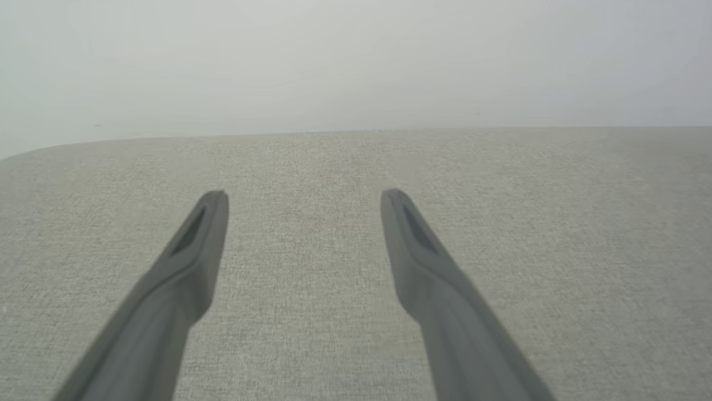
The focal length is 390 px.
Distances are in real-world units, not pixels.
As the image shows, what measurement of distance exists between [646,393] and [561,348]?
0.132ft

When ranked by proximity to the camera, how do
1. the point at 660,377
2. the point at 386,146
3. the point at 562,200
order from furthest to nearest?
the point at 386,146, the point at 562,200, the point at 660,377

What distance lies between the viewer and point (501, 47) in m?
0.601

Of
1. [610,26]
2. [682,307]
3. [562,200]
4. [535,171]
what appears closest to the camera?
[682,307]

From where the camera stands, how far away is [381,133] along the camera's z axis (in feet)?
1.469

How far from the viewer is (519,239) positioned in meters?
0.289

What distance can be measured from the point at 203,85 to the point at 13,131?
14.78 inches

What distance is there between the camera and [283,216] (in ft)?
1.003

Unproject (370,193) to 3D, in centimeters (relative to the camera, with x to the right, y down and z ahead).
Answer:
(1.3, -0.7, 33.4)

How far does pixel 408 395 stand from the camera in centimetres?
20.0

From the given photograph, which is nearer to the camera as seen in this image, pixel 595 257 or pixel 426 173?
pixel 595 257

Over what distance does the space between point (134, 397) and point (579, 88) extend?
743 millimetres

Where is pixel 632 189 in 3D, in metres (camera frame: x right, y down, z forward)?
(0.233, -0.010, 0.344)

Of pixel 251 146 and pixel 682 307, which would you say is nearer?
pixel 682 307

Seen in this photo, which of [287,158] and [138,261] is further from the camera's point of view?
[287,158]

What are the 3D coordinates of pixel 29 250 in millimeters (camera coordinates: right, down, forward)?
(-245, 38, 272)

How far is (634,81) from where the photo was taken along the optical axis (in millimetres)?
649

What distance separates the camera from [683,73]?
64.8 centimetres

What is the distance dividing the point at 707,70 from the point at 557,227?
59.4 centimetres

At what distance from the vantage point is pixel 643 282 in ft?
0.851

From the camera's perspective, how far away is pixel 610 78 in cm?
64.4

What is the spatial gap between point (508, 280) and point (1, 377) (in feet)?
0.973

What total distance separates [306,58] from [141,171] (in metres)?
0.324
